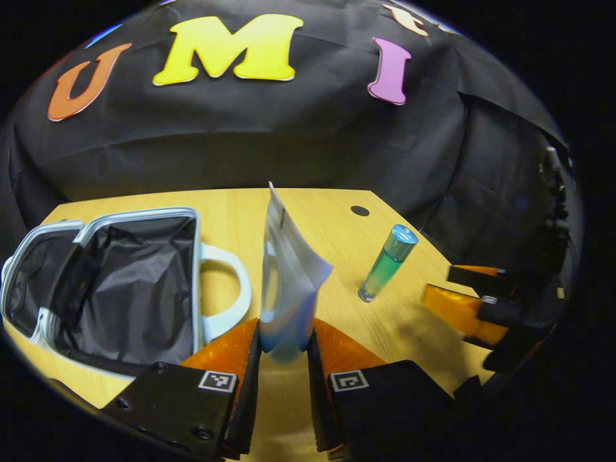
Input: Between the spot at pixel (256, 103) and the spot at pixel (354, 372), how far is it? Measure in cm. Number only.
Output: 53.2
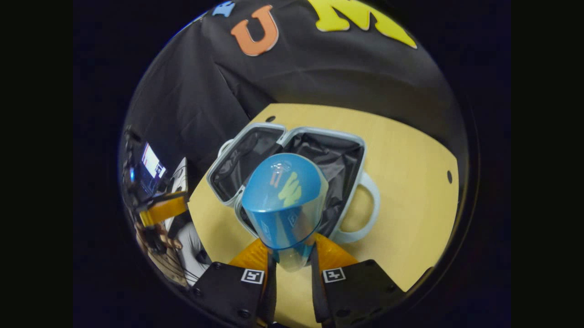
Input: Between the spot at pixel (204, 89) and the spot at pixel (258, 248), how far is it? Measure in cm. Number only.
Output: 81.4
